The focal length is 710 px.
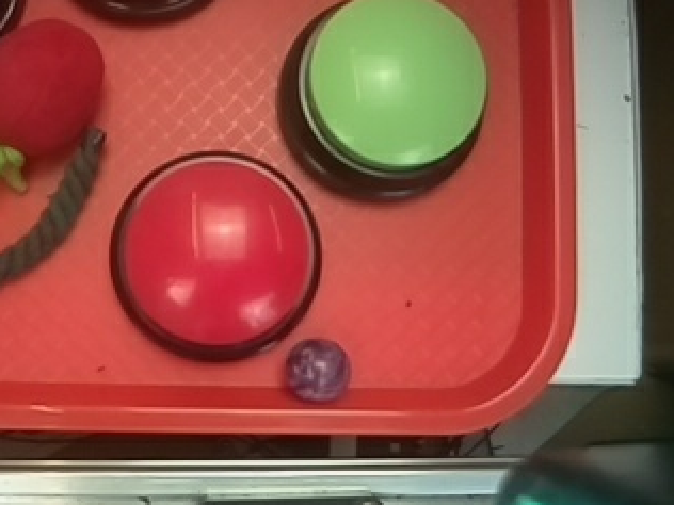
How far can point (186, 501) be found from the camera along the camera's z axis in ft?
0.892

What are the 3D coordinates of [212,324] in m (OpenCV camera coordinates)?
(-0.048, 0.028, 0.273)

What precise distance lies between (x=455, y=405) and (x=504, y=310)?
49 mm

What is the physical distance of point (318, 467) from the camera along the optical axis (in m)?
0.286

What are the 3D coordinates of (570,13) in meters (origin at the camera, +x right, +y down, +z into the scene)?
(0.102, -0.104, 0.327)

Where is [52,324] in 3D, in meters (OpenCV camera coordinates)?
(-0.119, 0.030, 0.283)

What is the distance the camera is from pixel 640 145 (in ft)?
1.132

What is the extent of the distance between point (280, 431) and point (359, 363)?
0.154ft

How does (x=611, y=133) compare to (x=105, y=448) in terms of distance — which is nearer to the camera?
(x=105, y=448)

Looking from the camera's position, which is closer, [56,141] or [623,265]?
[56,141]

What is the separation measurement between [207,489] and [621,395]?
20.1 centimetres

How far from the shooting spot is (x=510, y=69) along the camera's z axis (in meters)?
0.332

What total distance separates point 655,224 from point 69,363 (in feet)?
0.936

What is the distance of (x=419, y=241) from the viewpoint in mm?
316

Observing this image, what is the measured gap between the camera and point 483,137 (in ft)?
1.069

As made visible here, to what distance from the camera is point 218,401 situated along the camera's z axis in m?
0.284

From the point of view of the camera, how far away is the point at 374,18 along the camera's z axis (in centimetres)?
28.6

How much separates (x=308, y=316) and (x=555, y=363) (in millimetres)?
106

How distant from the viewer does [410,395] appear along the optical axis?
0.304 metres

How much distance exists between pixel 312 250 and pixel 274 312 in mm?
30

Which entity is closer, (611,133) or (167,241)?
(167,241)
